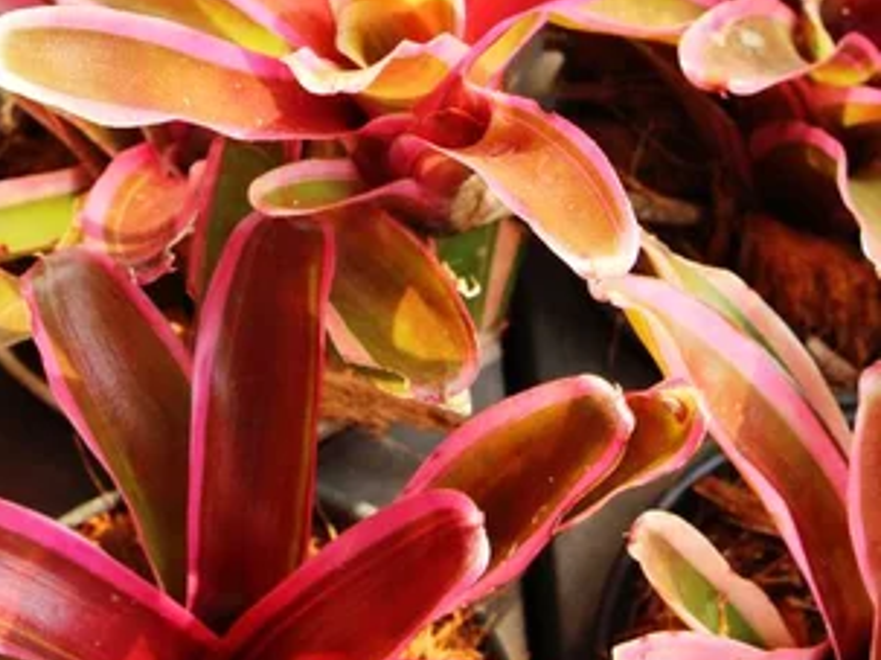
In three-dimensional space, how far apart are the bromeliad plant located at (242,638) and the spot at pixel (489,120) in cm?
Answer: 16.1 cm
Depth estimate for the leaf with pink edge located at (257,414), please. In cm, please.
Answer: 72.5 cm
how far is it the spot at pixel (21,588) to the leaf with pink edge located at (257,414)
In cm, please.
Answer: 8.1 cm
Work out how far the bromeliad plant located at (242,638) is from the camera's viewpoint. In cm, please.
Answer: 71.9 cm
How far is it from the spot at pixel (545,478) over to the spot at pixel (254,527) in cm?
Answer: 8.7 cm
